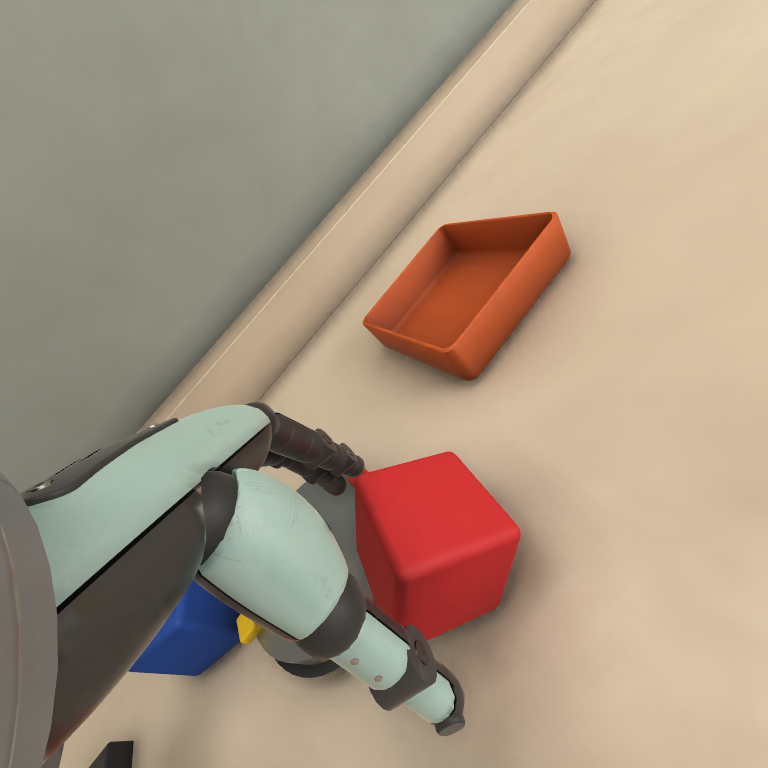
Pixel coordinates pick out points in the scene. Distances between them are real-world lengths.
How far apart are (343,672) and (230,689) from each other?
0.316ft

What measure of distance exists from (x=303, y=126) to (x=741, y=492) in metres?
0.521

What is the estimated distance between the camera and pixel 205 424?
0.278 feet

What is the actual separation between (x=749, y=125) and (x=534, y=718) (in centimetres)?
33.5

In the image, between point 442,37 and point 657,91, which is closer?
point 657,91

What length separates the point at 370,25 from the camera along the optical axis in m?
0.428

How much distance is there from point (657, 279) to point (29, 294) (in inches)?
21.11

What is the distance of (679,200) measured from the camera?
209 millimetres

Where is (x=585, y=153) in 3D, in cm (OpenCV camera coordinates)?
(17.6, -20.1, 29.9)

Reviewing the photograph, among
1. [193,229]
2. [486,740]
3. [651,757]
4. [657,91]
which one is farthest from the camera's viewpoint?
[193,229]

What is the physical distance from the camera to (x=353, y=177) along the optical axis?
47.3 centimetres

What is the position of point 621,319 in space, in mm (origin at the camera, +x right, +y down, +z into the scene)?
(130, -35, 188)

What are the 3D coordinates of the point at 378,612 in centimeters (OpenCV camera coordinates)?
(-0.1, 5.9, 8.8)

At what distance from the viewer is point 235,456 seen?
83 mm

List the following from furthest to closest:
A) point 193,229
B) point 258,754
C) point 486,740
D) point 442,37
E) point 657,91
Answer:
point 442,37 → point 193,229 → point 657,91 → point 258,754 → point 486,740

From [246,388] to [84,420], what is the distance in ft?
0.619

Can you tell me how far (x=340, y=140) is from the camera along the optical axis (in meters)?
0.450

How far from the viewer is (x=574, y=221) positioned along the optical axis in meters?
0.257

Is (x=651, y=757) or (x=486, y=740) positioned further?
(x=486, y=740)

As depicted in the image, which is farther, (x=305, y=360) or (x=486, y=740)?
(x=305, y=360)

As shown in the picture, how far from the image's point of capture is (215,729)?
7.82 inches

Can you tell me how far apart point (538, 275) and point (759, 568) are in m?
0.175

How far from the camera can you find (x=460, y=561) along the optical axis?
0.114 metres
